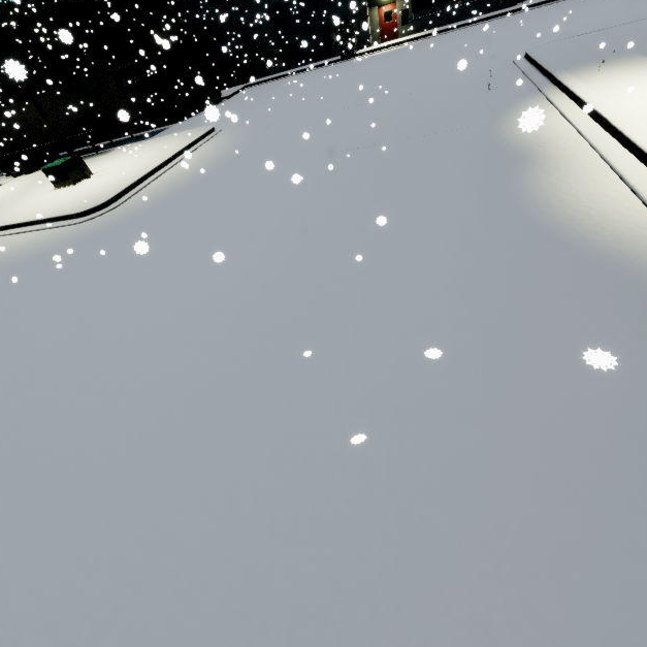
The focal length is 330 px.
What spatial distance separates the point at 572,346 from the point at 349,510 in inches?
120

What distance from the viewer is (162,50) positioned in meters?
23.3

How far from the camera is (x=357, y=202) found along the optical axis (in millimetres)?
7791

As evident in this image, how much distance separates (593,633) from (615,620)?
0.57ft

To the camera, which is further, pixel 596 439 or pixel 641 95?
pixel 641 95

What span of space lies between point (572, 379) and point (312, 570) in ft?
10.4

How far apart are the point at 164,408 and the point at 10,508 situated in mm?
2005

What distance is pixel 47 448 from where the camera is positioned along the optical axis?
4.58m

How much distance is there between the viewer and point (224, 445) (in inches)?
154

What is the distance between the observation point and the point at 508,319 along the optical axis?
4.24m

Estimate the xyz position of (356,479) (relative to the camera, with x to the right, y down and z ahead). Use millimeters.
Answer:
(327, 1542, 3267)

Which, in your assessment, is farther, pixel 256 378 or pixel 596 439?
pixel 256 378

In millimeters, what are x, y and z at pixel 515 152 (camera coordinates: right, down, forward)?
(4479, -4000, 7705)

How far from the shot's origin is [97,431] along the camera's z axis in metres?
4.56

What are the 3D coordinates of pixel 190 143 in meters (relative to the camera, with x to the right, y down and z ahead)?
(-6.79, -9.16, 16.87)

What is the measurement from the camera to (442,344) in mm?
4212

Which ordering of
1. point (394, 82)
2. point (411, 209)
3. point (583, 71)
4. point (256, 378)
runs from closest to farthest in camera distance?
1. point (256, 378)
2. point (411, 209)
3. point (583, 71)
4. point (394, 82)

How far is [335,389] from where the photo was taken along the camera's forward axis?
411cm

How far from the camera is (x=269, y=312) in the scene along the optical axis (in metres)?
5.56

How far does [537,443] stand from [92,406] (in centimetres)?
580

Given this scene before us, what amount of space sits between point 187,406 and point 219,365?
72 centimetres

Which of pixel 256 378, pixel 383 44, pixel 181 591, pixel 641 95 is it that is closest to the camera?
pixel 181 591

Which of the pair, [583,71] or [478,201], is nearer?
[478,201]
